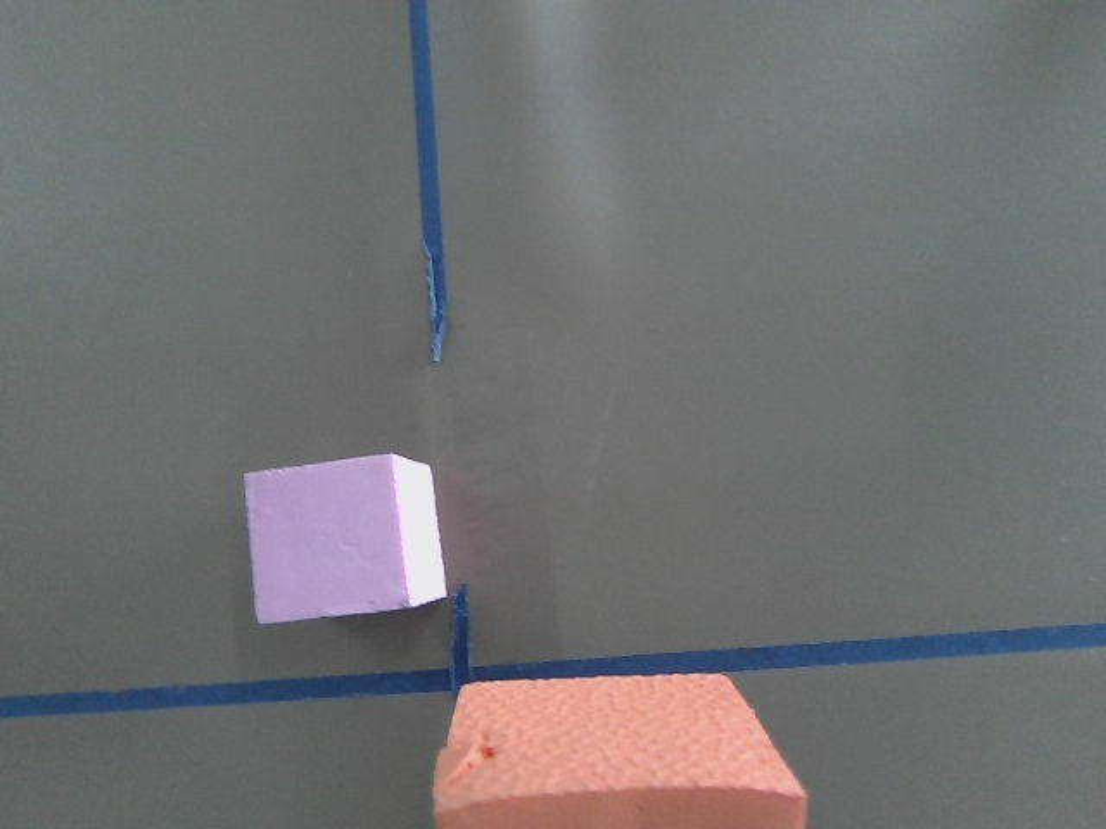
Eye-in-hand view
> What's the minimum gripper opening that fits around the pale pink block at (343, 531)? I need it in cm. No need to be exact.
8 centimeters
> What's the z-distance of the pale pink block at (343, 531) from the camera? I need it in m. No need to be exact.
0.32 meters
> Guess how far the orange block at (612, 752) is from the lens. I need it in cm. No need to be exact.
15 centimeters
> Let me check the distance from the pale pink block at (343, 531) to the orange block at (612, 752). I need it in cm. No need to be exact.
19 centimeters
